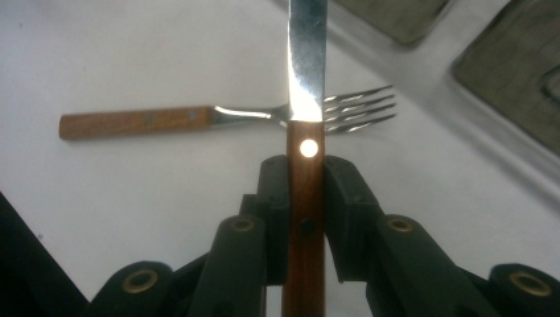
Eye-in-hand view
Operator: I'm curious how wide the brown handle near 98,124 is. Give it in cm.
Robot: 1.3 centimetres
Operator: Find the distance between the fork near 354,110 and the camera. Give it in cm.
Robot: 17.4 centimetres
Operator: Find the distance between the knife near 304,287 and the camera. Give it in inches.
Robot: 3.3 inches
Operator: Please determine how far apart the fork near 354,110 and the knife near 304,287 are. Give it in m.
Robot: 0.119 metres
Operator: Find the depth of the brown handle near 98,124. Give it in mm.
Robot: 175 millimetres
